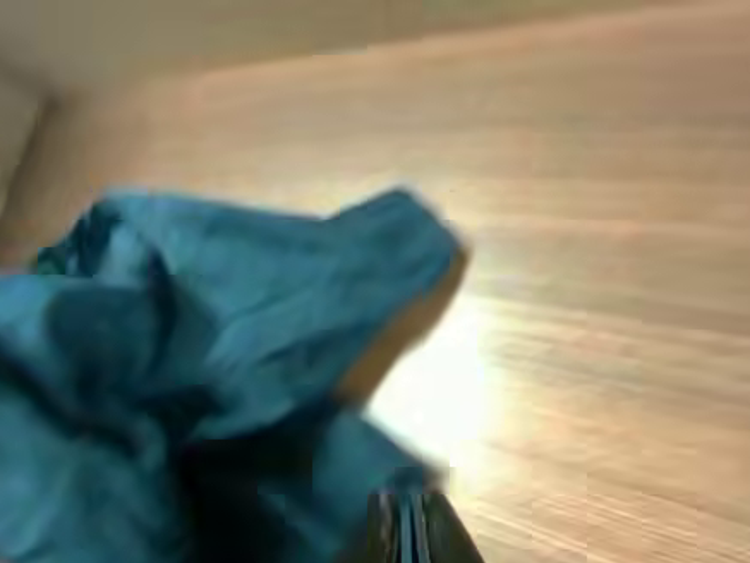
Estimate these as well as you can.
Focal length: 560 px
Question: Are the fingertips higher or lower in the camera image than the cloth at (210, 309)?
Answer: lower

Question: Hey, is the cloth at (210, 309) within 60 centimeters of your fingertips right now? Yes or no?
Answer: yes

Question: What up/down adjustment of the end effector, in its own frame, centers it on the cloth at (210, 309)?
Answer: down: 12.3 centimeters

